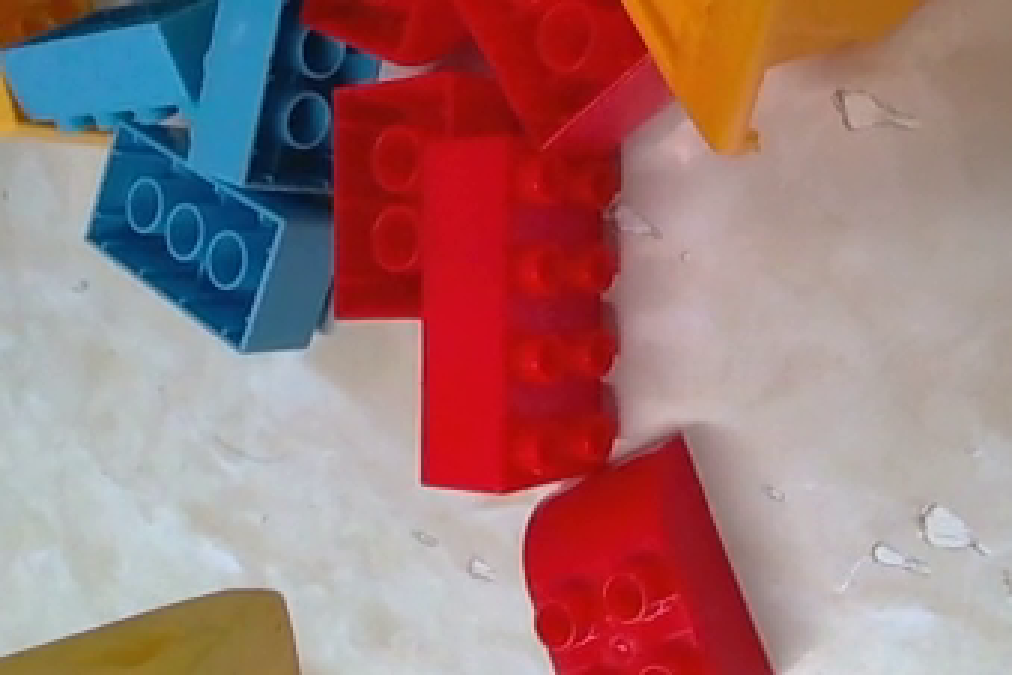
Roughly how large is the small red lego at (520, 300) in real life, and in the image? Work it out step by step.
Actual span: about 6.2 cm
Endpoints: (520, 138), (520, 485)
Span in the image = 485 - 138 = 347 px
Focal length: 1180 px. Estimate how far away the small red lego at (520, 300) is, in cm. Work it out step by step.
Depth = focal length * actual span / span in the image = 1180 * 6.2 / 347 = 21.1 cm
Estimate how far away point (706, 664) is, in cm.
19.7
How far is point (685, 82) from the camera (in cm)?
18.2
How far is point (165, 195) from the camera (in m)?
0.272
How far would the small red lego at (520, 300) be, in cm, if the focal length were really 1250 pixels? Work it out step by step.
Depth = focal length * actual span / span in the image = 1250 * 6.2 / 347 = 22.3 cm
